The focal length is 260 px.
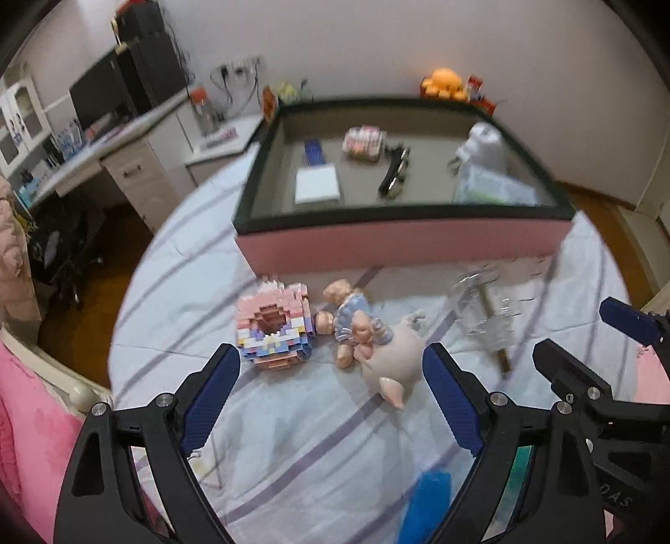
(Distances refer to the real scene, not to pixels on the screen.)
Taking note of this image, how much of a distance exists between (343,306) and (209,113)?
133.2 centimetres

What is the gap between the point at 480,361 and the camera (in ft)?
0.47

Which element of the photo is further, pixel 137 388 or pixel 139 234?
pixel 139 234

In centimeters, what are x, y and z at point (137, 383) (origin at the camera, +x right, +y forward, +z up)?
(-15.6, 15.3, -8.7)

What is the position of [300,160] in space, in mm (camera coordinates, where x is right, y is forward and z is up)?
(-35, 288, 139)

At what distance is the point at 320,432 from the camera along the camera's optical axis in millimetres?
132

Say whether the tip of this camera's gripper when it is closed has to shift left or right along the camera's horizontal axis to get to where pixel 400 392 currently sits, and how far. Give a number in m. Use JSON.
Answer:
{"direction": "right", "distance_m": 0.037}

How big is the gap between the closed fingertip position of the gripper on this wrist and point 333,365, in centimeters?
3.3

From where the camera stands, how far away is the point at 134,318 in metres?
0.19

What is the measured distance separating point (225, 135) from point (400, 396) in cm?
123.3

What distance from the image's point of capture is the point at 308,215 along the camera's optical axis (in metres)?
0.16

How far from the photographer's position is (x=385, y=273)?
0.625 ft

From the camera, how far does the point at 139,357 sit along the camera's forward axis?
0.17 m

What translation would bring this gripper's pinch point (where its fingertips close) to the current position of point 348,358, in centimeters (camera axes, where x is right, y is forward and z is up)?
(1.2, 2.0, -1.5)

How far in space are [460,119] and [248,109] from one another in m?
1.19

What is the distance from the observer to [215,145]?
3.211ft

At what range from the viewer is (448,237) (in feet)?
0.55

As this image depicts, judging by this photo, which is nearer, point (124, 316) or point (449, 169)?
point (124, 316)

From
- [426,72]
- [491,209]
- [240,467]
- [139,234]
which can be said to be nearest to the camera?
[240,467]

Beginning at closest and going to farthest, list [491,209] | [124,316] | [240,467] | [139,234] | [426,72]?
1. [240,467]
2. [491,209]
3. [124,316]
4. [426,72]
5. [139,234]

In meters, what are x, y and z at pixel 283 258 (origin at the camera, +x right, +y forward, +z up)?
(-0.033, 0.184, 0.012)

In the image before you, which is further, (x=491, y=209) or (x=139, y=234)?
(x=139, y=234)

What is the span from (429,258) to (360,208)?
7.2 cm

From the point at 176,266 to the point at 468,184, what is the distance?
277 mm

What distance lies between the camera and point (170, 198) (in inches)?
37.04

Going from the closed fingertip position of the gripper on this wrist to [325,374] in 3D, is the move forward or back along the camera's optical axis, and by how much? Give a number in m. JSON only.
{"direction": "forward", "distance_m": 0.022}
